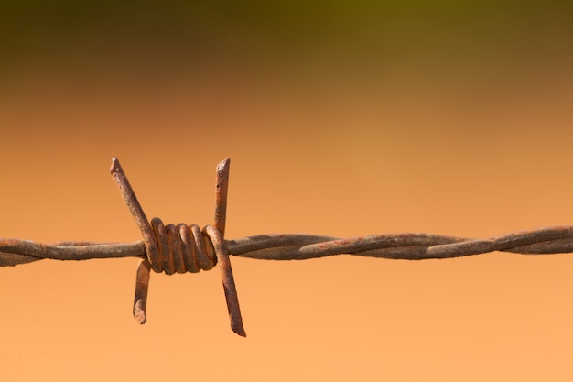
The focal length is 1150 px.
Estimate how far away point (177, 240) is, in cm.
18.0
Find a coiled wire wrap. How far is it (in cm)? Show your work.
Location: (181, 247)
Edge pixels: (115, 159), (245, 335)
Apparent span = sqrt((245 - 115)**2 + (335 - 159)**2) = 219 px
True span ~ 3.4 cm
Distance from the camera = focal length * true span / apparent span = 1150 * 3.4 / 219 = 17.9 cm
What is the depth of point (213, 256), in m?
0.182
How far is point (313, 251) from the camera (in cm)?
18.4
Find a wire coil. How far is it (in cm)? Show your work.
Location: (180, 248)
Edge pixels: (146, 246), (216, 256)
Apparent span = sqrt((216 - 146)**2 + (256 - 246)**2) = 71 px
True span ~ 1.1 cm
Distance from the camera = focal length * true span / apparent span = 1150 * 1.1 / 71 = 17.8 cm
